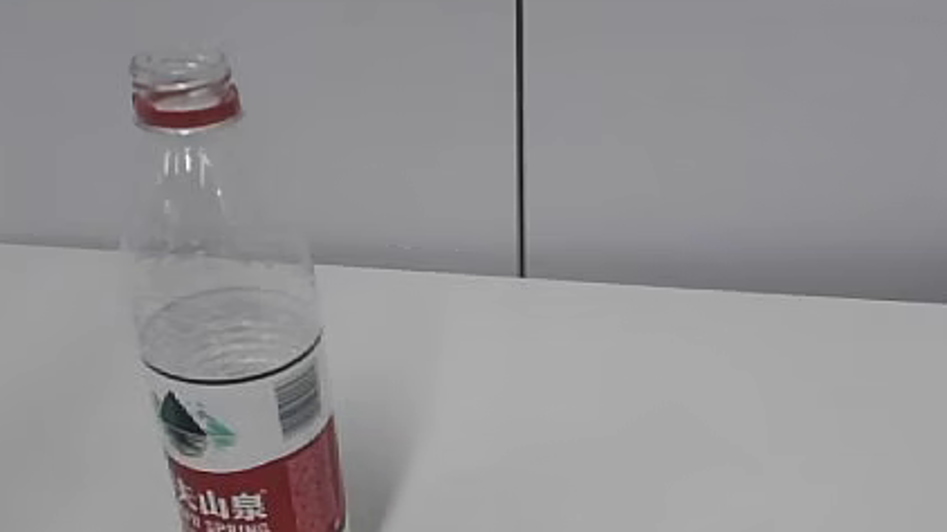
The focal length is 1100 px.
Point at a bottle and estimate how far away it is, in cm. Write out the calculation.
Location: (236, 358)
Edge pixels: (137, 353), (321, 326)
Span in pixels = sqrt((321 - 137)**2 + (353 - 326)**2) = 186 px
Physical span ~ 6.2 cm
Distance = focal length * physical span / span in pixels = 1100 * 6.2 / 186 = 36.7 cm
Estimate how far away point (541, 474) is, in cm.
54.0
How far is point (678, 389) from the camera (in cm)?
60.3
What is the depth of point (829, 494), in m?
0.532
